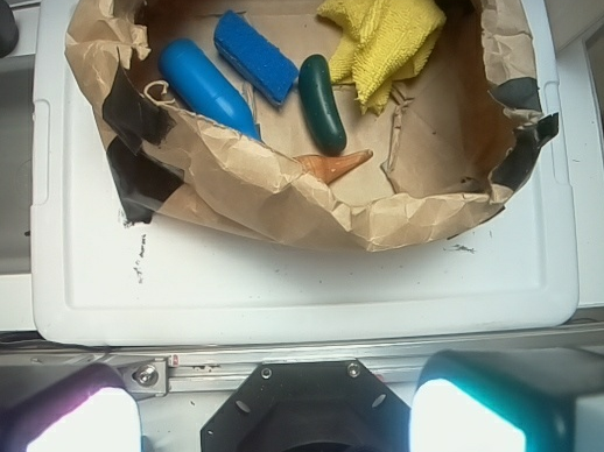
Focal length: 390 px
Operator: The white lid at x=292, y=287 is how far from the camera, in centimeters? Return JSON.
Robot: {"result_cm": 26.9}
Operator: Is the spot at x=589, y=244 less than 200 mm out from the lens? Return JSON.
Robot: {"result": false}
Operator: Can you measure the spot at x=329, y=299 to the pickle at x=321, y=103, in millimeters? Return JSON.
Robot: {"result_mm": 137}
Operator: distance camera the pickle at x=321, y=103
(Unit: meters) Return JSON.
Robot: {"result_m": 0.274}
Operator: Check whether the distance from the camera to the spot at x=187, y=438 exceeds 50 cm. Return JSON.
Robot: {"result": false}
